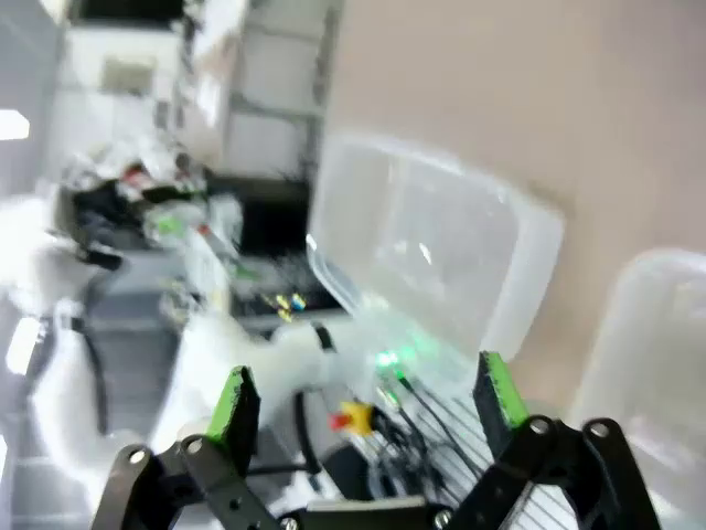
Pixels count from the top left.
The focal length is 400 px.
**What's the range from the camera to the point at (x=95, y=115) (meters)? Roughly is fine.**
Estimated at 3.44 meters.

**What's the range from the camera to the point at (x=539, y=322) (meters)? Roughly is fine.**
Estimated at 0.37 meters.

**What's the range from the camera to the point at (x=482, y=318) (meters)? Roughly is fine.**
Estimated at 0.44 meters.

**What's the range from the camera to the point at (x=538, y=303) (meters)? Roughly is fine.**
Estimated at 0.37 meters.

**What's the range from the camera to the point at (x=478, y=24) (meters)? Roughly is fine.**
Estimated at 0.41 meters.

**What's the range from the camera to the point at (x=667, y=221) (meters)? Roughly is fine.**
Estimated at 0.26 meters.

